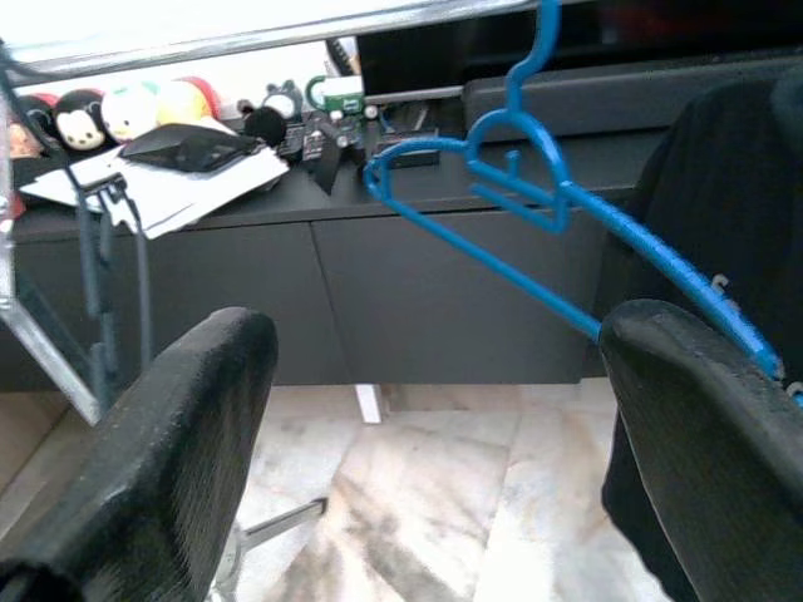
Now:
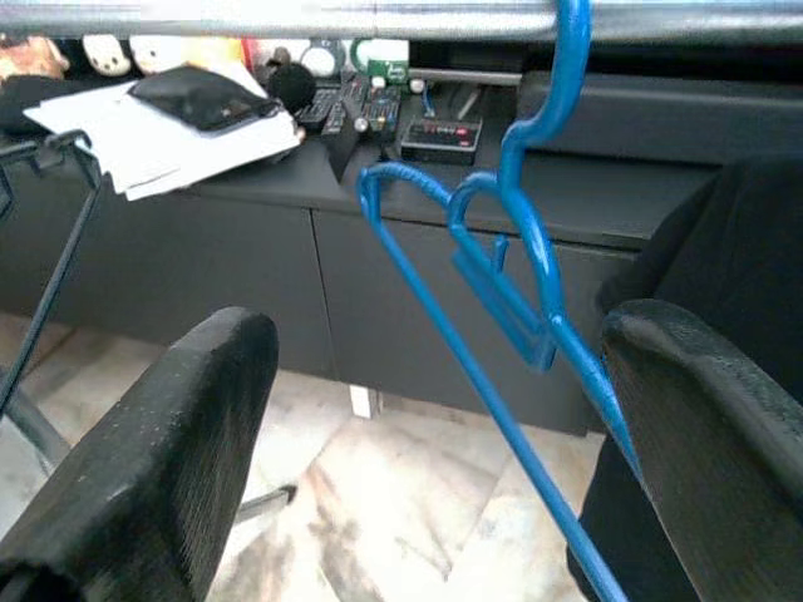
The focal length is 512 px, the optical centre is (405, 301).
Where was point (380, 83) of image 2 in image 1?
[339, 115]
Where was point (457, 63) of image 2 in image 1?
[404, 87]
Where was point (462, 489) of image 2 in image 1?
[480, 465]
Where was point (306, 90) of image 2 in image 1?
[280, 128]
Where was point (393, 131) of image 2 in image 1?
[362, 149]
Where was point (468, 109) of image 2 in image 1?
[422, 121]
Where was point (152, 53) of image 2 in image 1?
[125, 122]
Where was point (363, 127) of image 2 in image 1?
[344, 143]
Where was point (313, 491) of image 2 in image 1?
[342, 498]
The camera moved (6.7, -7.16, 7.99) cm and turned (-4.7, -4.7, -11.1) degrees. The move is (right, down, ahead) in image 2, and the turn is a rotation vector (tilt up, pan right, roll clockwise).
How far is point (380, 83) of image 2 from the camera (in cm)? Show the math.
Match in image 1: (339, 115)
Lens distortion: small
With the camera's turn undone = (339, 115) rotated by (4.7, 4.7, 11.1) degrees = (422, 62)
Shift in x = 422 - 380 = 42 px
Pixels from centre = 422 - 405 = 17 px
Depth = (focal length * move right - pixels from centre * move ahead) / shift = (512 * 6.7 - 17 * 7.99) / 42 = (3430.4 - 135.83) / 42 = 3294.57 / 42 = 78.4 cm
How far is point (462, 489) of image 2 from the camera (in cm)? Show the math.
Match in image 1: (480, 465)
Lens distortion: small
With the camera's turn undone = (480, 465) rotated by (4.7, 4.7, 11.1) degrees = (492, 437)
Shift in y = 437 - 489 = -52 px
Pixels from centre = 437 - 301 = 136 px
Depth = (focal length * move down - pixels from centre * move ahead) / shift = (512 * (-7.16) - 136 * 7.99) / (-52) = (-3665.92 - 1086.64) / (-52) = -4752.56 / (-52) = 91.4 cm
